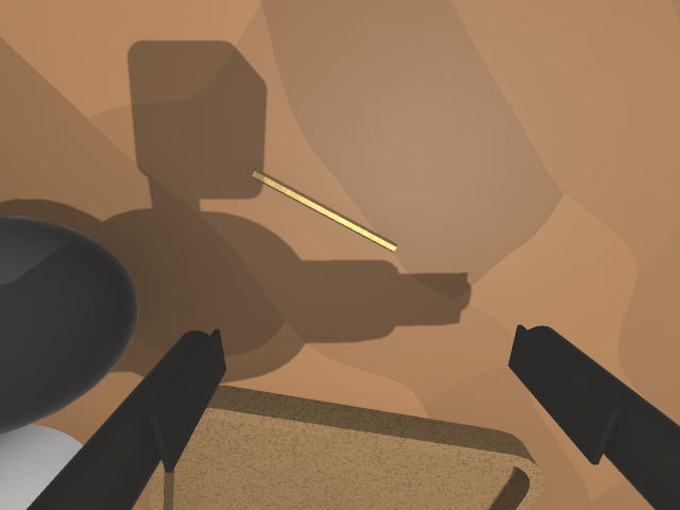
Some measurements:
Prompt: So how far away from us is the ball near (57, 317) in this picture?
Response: Close to 7.3 centimetres.

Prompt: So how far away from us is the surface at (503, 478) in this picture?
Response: Close to 16.5 centimetres.

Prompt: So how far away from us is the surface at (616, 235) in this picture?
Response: Close to 11.6 centimetres.

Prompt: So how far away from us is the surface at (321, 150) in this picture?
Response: Close to 10.2 centimetres.

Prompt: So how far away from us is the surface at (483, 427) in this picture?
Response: Close to 15.4 centimetres.

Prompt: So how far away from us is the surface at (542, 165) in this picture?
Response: Close to 10.5 centimetres.

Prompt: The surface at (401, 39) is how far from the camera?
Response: Looks like 9.1 centimetres.

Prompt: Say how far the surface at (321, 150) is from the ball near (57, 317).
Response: Approximately 9.4 centimetres.

